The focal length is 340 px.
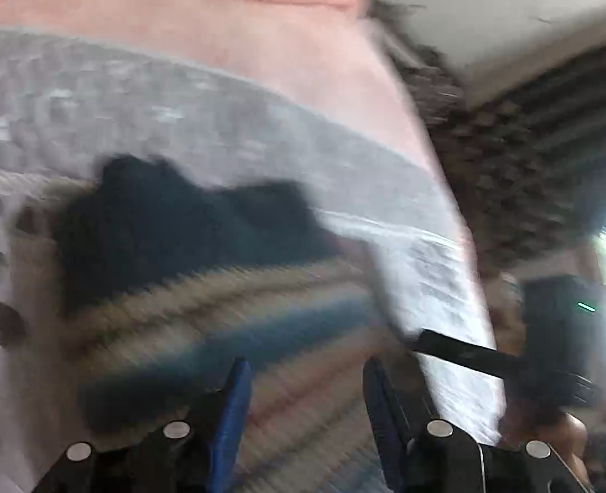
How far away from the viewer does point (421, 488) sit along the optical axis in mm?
58

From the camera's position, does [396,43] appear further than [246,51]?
Yes

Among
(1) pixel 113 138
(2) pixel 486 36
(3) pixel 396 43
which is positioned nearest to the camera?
(1) pixel 113 138

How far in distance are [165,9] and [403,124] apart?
51.2 centimetres

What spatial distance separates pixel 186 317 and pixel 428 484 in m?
0.134

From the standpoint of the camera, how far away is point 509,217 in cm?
192.3

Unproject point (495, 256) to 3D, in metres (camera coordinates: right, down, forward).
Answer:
(1.250, 0.042, 1.953)

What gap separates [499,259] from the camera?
1931mm

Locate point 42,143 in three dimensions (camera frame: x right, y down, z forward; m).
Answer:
(-0.170, -0.072, 0.167)

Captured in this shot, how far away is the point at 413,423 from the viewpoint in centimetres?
7.6

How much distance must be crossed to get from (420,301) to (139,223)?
1.187 feet

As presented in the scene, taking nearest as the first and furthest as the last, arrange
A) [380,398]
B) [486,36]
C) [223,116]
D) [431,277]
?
[380,398]
[223,116]
[431,277]
[486,36]

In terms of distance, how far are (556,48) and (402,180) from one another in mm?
2380

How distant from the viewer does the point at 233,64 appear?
33.0 centimetres

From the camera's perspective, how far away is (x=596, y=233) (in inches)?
58.48

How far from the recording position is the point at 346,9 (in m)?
0.787

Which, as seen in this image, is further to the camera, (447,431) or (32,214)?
(32,214)

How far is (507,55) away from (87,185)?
8.769 ft

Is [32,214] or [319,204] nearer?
[32,214]

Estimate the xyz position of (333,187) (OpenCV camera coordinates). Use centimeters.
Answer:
(3.3, -6.5, 36.9)

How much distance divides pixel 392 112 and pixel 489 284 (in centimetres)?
174.6

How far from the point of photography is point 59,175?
0.558 feet

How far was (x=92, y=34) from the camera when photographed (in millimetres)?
216
